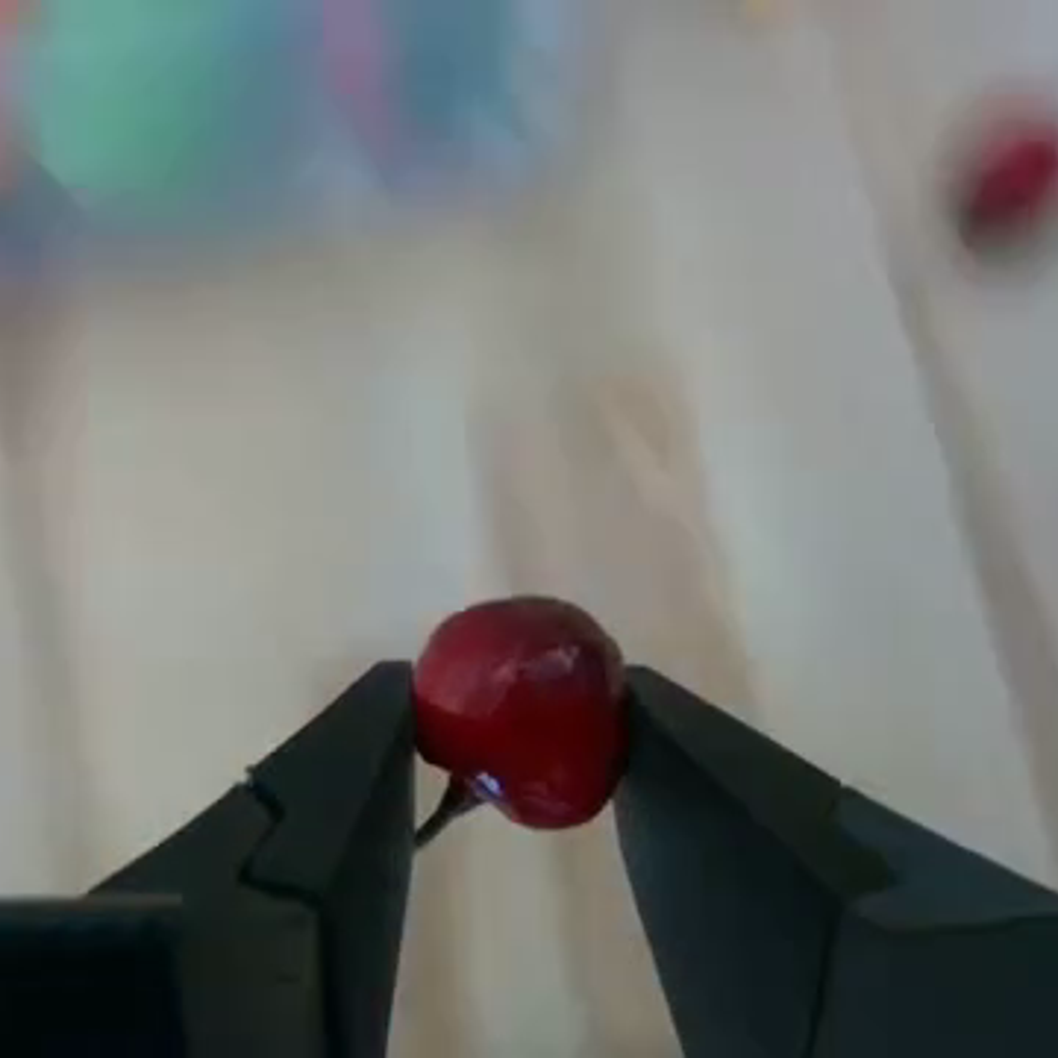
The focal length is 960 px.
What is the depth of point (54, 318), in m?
0.21
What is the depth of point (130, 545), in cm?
20.4
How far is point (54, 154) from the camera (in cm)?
22.1
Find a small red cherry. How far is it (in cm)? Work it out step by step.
Location: (518, 706)
Opposite edges: (515, 597), (525, 823)
Apparent span = √((525 - 515)² + (823 - 597)²) = 226 px
Real span ≈ 2.3 cm
Depth = focal length × real span / apparent span = 960 × 2.3 / 226 = 9.8 cm
